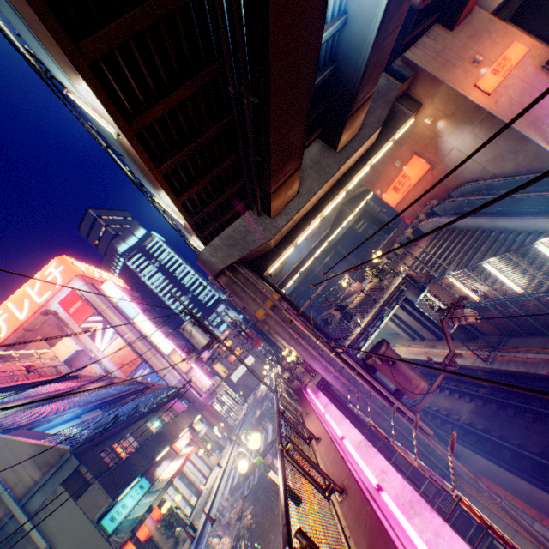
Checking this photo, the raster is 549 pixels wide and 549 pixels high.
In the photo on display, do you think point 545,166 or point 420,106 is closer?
point 545,166

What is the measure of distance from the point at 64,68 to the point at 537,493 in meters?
17.3

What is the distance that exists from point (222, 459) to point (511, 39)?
37129 mm

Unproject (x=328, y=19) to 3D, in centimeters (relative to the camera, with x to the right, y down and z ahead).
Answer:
(187, -875, 941)

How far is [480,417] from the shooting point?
14.6 meters

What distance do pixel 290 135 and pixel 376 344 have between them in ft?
25.0

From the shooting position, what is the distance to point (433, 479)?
6.33 m

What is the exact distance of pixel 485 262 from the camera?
12.4 m

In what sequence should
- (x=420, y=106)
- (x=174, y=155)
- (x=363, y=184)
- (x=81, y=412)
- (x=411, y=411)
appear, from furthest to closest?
(x=363, y=184) → (x=81, y=412) → (x=420, y=106) → (x=174, y=155) → (x=411, y=411)

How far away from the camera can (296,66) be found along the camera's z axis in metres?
7.25

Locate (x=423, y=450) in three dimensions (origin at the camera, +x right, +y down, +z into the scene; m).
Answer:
(6.61, 7.83, 12.19)

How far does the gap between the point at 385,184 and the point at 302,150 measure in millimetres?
17381

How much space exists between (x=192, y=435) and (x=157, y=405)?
468 cm

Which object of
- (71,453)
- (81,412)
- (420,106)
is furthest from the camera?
(81,412)

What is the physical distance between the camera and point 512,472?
37.7ft

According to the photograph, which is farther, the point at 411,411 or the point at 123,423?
the point at 123,423

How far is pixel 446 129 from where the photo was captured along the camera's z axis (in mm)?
18031

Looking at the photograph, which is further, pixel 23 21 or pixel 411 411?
pixel 411 411

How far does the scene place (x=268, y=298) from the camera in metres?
14.0

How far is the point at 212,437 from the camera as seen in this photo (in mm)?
28703

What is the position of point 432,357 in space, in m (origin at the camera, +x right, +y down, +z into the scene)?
(11.78, 6.16, 20.44)

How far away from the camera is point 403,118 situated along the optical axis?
17.7 meters

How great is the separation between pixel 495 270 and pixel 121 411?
24.2 meters
